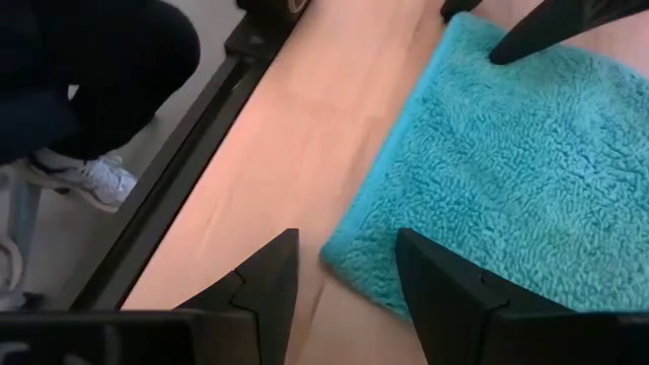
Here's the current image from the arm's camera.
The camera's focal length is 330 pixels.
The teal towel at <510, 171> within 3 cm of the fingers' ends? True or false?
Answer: false
